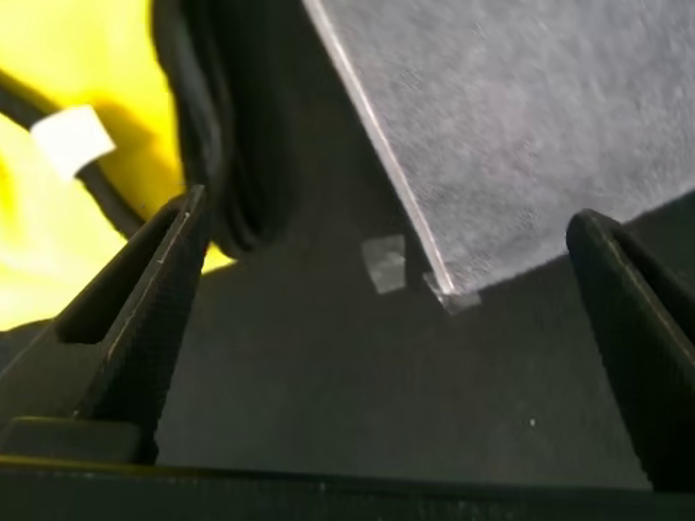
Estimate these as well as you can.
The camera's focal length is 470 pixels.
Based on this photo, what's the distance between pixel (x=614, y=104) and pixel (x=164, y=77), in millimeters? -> ~176 mm.
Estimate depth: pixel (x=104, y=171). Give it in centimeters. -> ~17.2 cm.
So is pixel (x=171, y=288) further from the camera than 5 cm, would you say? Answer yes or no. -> Yes.
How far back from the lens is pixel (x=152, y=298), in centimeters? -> ~8.6 cm.
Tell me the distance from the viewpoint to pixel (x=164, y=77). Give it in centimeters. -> ~16.5 cm.
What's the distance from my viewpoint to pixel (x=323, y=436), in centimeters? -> ~26.6 cm.
